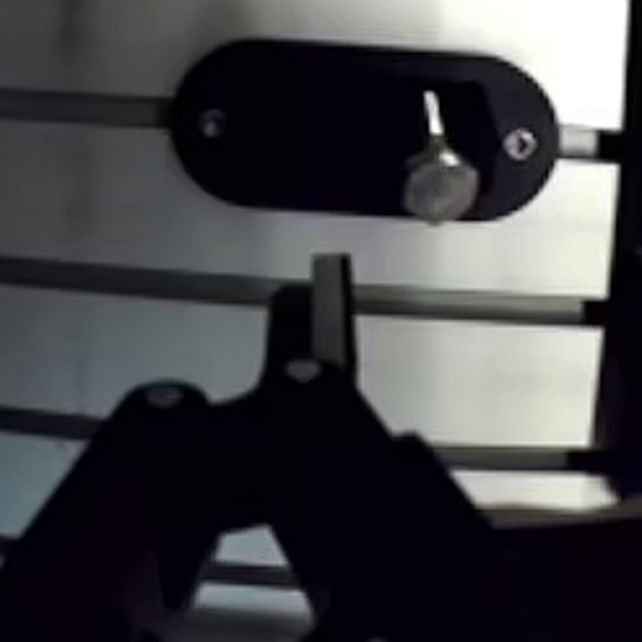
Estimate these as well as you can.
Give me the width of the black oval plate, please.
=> 1.8in
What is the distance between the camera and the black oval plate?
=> 10.3in
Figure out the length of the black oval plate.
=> 4.3in
